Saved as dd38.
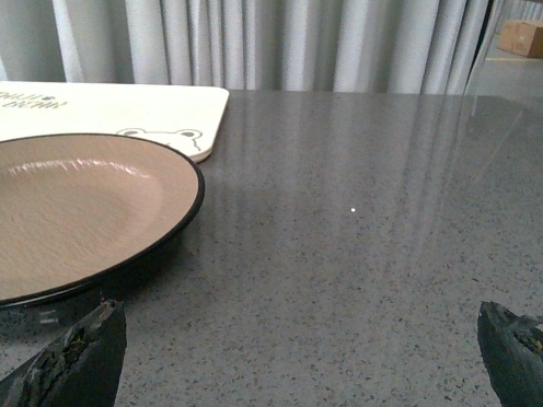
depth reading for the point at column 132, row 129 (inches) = 21.0
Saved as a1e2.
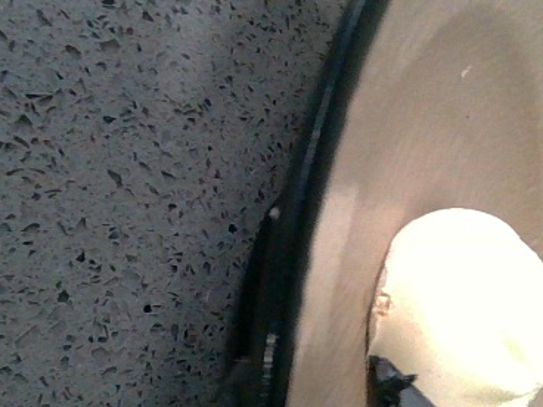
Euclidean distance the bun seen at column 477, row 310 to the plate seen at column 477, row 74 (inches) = 2.7
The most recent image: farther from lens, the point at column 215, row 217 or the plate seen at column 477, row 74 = plate seen at column 477, row 74
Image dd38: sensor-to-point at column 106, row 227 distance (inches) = 12.1
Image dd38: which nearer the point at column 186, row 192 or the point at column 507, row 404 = point at column 507, row 404
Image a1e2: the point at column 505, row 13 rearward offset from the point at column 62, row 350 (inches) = 2.1
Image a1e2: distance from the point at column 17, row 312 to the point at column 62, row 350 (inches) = 0.5
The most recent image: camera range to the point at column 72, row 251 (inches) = 4.1
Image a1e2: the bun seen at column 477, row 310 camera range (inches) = 4.9
